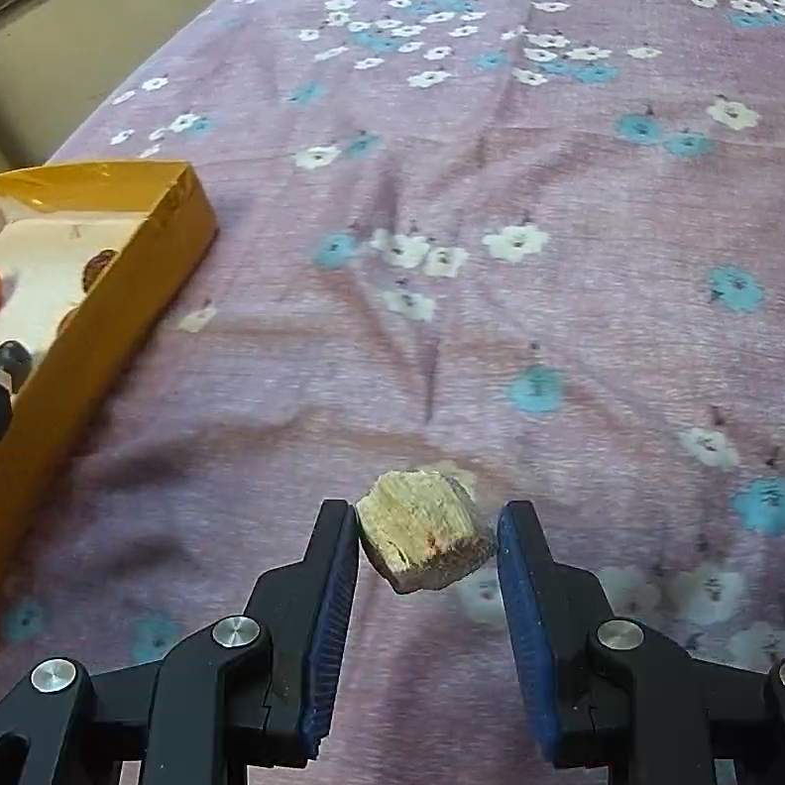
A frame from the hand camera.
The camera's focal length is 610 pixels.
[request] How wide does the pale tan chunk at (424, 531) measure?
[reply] 0.024 metres
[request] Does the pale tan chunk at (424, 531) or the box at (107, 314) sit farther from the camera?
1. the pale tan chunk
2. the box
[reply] 2. the box
